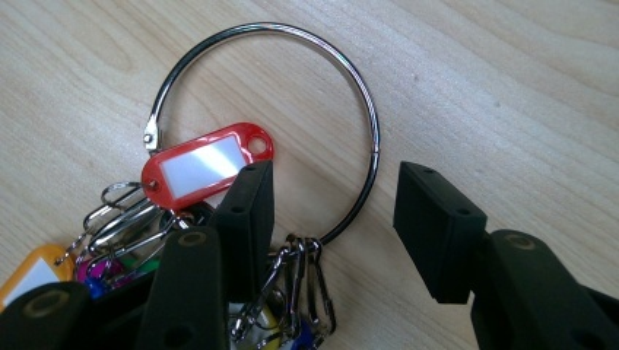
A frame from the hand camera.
[INFO] the red tag @ (205,164) distance to camera (inches): 4.4
[INFO] point-to-point distance the point at (272,168)–the point at (143,59) (inches): 2.6
[INFO] the point at (113,34) depth from viewpoint (inches): 4.7
[INFO] estimated depth of the point at (498,153) (inches): 4.8
[INFO] measured distance the red tag @ (205,164) to the point at (397,145) (inches): 2.8
[INFO] 3D dist the point at (60,29) to the point at (498,153) (inches): 6.9
[INFO] 3D dist the point at (551,234) to the point at (113,34) (inches): 7.4
